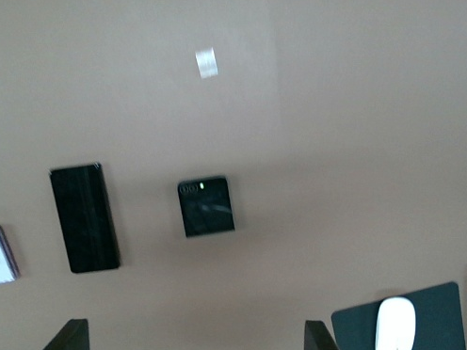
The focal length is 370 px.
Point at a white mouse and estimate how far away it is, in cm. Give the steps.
Pixel: (396, 328)
Edges: (376, 329), (415, 329)
Size in pixels = 415 − 376 = 39 px
Real size ≈ 6.2 cm
Distance from the camera = focal length × real size / size in pixels = 370 × 6.2 / 39 = 58.8 cm
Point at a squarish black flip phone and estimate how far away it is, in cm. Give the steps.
Pixel: (204, 207)
Edges: (201, 179), (210, 234)
Size in pixels = √((210 − 201)² + (234 − 179)²) = 56 px
Real size ≈ 8.3 cm
Distance from the camera = focal length × real size / size in pixels = 370 × 8.3 / 56 = 54.8 cm
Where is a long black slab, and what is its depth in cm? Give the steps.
Pixel: (86, 218)
Edges: (74, 166), (97, 271)
Size in pixels = √((97 − 74)² + (271 − 166)²) = 107 px
Real size ≈ 15.8 cm
Distance from the camera = focal length × real size / size in pixels = 370 × 15.8 / 107 = 54.6 cm
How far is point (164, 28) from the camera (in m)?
0.474
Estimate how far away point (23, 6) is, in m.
0.461
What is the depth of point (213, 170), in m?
0.521
